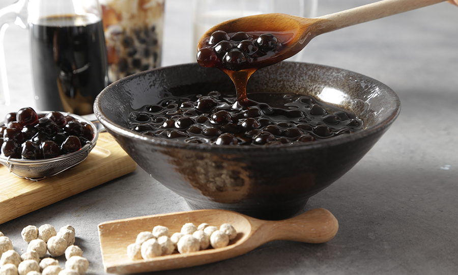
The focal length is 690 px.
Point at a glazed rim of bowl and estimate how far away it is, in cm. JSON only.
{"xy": [249, 148], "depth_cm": 36.0}
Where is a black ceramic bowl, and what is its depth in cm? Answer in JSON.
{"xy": [249, 164], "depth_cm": 36.6}
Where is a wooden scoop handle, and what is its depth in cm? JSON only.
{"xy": [299, 227], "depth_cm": 39.9}
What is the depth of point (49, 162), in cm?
44.9
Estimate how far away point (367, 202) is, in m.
0.465
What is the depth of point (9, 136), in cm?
45.4
